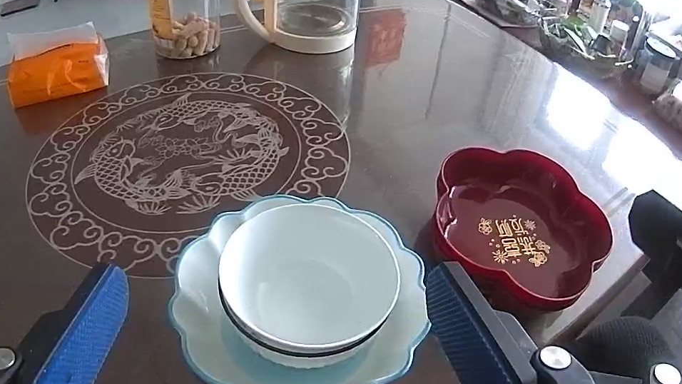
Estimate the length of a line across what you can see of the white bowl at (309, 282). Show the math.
True span ≈ 11.3 cm
Edges: (219, 280), (399, 280)
Apparent span = 399 − 219 = 180 px
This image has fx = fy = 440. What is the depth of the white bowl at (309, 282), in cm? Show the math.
Distance from the camera = focal length × true span ÷ apparent span = 440 × 11.3 ÷ 180 = 27.6 cm
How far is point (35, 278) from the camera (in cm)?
33.7
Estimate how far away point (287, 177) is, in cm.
44.6
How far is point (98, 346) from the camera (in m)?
0.093
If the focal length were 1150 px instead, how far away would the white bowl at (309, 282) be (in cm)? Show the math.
Distance from the camera = focal length × true span ÷ apparent span = 1150 × 11.3 ÷ 180 = 72.2 cm
